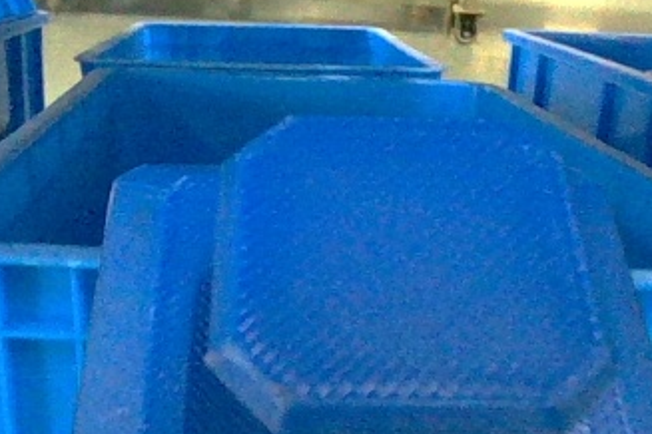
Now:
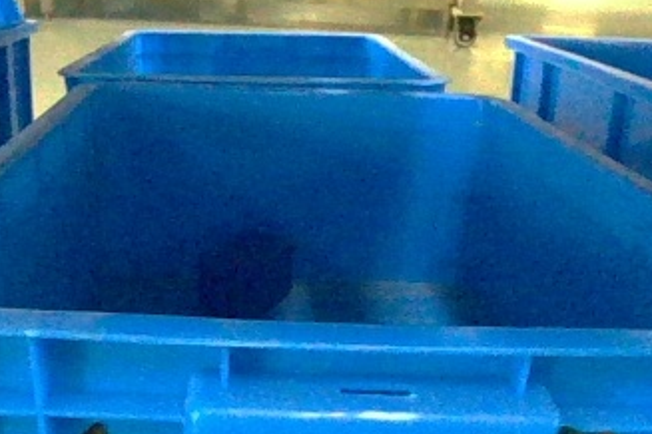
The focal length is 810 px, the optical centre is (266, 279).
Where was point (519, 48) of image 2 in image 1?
[516, 41]
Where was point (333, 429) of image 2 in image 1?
hidden
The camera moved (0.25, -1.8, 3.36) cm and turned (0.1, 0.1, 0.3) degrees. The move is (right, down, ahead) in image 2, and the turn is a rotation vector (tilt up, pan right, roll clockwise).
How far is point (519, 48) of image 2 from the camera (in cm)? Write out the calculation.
In image 1: (516, 41)
Lens distortion: small
Without the rotation = (516, 41) rotated by (-0.1, -0.1, -0.3) degrees = (513, 41)
Parallax in y = 41 - 48 = -7 px, too small to triangulate
Estimated depth ≈ 99.0 cm
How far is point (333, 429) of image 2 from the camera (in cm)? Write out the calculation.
In image 1: hidden, so can't triangulate
Estimated depth ≈ 21.7 cm
